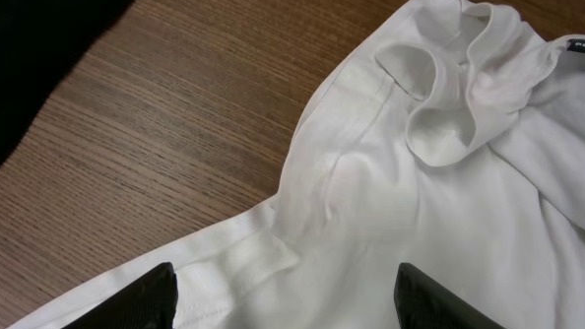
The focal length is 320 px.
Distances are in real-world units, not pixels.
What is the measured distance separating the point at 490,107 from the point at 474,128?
0.038 feet

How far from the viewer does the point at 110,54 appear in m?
0.169

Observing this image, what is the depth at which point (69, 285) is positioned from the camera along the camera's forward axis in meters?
0.144

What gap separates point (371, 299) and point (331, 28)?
0.472 feet

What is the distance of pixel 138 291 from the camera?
7.3 centimetres

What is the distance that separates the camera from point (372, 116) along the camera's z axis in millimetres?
158

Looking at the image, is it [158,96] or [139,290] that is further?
[158,96]

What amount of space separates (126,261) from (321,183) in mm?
98

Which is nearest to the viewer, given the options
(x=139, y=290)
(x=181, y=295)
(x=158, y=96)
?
(x=139, y=290)

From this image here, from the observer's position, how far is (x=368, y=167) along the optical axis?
0.151m

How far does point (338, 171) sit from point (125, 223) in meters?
0.104

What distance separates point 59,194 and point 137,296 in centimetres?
11.3

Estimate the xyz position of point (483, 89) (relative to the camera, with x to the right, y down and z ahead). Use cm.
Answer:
(8.9, -3.5, 15.0)

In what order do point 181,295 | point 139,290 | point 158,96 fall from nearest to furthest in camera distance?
point 139,290 < point 181,295 < point 158,96

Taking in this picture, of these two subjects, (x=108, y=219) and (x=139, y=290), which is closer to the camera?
(x=139, y=290)

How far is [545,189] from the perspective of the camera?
15.2 cm

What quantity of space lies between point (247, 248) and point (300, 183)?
4.0cm

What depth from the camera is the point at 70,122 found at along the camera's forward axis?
160 mm

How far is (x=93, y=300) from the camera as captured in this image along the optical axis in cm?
14.2

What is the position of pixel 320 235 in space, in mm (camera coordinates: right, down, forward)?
(13, 33, 150)

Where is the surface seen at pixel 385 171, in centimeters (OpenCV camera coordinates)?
(4.4, 0.4, 15.1)

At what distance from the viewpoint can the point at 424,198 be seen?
0.501 ft
